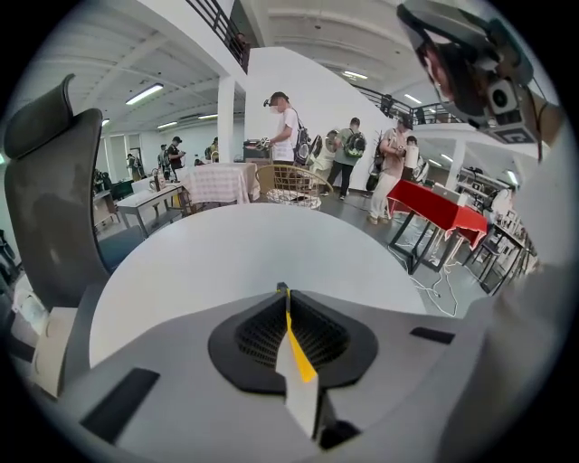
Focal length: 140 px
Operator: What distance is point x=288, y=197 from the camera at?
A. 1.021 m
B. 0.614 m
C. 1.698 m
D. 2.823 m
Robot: A
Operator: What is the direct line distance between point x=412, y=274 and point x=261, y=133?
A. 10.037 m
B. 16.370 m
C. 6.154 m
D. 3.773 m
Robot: D
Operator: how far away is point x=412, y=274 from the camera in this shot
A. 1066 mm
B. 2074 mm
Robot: A
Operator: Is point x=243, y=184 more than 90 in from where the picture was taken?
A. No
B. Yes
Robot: A
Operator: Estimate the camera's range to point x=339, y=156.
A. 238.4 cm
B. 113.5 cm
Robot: A
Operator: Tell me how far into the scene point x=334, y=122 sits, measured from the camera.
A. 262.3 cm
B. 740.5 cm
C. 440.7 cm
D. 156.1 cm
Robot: A
